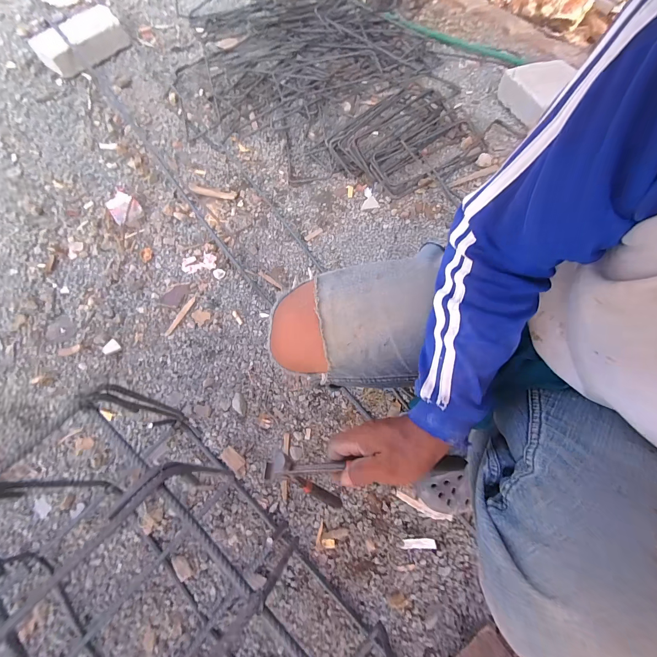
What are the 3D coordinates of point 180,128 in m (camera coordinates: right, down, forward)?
(-0.482, -0.653, 1.002)

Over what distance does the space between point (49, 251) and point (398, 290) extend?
0.970 m

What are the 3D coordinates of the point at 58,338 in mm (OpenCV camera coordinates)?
(-638, 23, 726)

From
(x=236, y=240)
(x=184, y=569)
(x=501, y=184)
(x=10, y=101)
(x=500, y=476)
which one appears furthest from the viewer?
(x=10, y=101)

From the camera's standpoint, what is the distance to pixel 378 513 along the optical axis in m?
0.550

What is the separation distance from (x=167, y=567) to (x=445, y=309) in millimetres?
629

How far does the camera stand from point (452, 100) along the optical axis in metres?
1.003

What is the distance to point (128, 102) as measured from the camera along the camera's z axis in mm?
1064

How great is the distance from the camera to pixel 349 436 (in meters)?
0.324

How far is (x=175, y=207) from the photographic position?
86.4cm

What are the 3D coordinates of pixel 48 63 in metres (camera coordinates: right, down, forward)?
(-1.025, -0.971, 1.126)

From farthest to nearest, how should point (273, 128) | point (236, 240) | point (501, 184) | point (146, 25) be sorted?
point (146, 25) > point (273, 128) > point (236, 240) > point (501, 184)

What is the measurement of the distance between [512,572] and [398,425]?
0.135 metres

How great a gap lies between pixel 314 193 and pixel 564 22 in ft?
4.508

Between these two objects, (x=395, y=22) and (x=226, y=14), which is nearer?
(x=395, y=22)

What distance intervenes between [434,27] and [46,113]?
148.6 cm

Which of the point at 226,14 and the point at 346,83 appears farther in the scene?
the point at 226,14

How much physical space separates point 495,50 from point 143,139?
4.267 feet

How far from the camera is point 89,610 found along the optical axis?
1.691 ft

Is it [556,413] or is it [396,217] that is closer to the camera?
[556,413]

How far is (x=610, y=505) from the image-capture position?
20.6 cm

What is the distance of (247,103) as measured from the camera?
1.034 metres

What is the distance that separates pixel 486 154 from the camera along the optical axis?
869 mm
